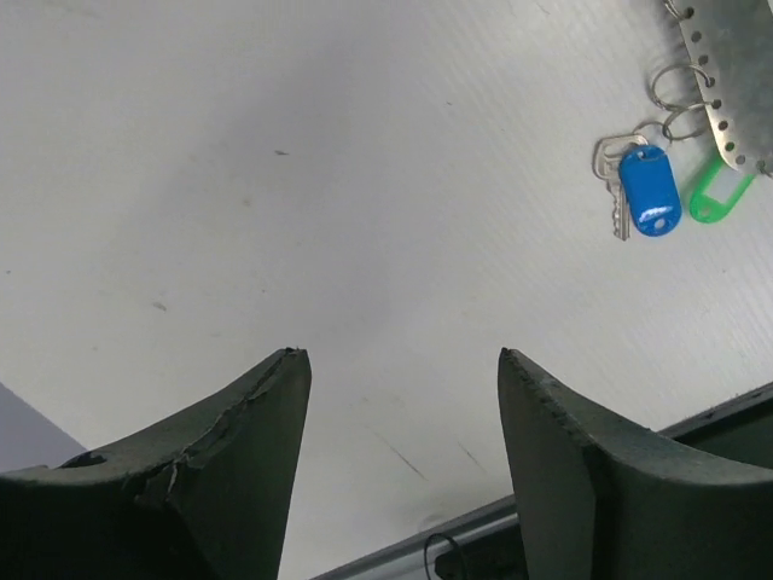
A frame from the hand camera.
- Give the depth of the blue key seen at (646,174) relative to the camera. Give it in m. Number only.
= 0.248
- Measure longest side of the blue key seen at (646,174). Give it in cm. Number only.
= 4.5
